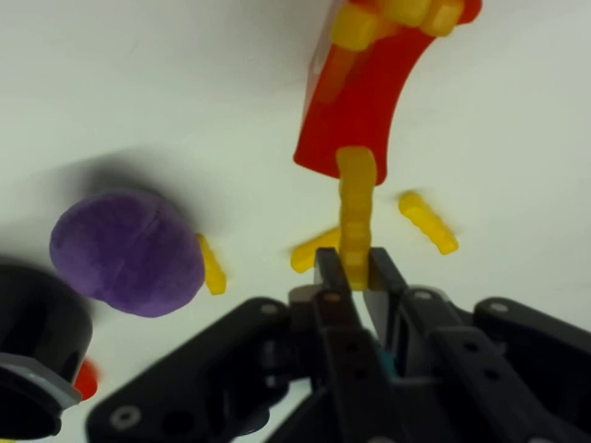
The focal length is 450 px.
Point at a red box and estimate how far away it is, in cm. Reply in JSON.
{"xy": [354, 111], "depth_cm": 17.9}
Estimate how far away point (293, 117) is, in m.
0.240
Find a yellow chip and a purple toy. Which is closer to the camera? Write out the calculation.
Yellow chip: at (356, 202), depth ≈ 15.8 cm
Purple toy: at (126, 252), depth ≈ 23.7 cm
Compare the depths: 15.8 < 23.7
Closer: yellow chip
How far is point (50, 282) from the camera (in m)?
0.334
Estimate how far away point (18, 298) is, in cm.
30.8
